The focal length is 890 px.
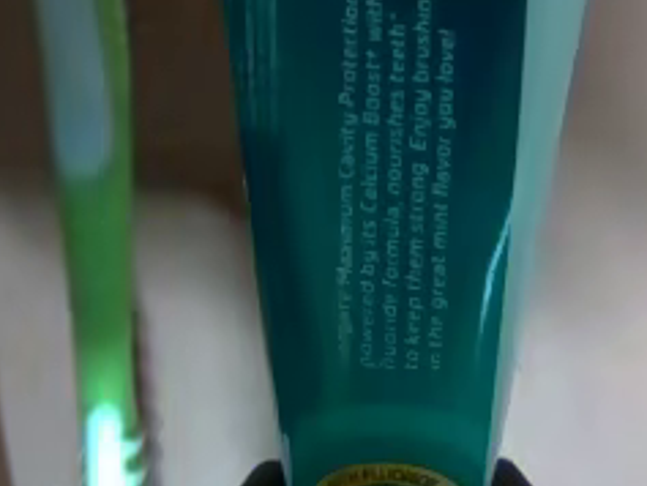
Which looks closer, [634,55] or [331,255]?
[331,255]

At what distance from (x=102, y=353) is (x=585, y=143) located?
78 millimetres

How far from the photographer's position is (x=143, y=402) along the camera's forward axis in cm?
13.7

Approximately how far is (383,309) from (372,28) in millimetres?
20

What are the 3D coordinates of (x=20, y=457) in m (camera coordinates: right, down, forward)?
(-0.047, 0.033, 0.142)

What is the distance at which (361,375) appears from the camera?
6.4 centimetres

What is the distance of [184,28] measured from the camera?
12.4cm

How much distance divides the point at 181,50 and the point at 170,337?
4.2cm

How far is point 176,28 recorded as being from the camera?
124mm

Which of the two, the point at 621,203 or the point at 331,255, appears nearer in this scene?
the point at 331,255

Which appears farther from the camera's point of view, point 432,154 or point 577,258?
point 577,258

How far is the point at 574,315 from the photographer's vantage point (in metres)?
0.14

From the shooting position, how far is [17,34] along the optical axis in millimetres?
127

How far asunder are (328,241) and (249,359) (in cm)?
7.4

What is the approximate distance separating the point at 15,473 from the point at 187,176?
0.183 ft

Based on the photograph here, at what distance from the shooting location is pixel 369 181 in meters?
0.06

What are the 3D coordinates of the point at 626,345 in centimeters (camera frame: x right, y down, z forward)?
(4.8, 1.6, 13.9)

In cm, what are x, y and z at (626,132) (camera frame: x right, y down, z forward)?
(4.6, -1.7, 13.1)

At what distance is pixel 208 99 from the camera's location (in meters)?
0.13

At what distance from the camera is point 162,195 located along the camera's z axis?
129 millimetres
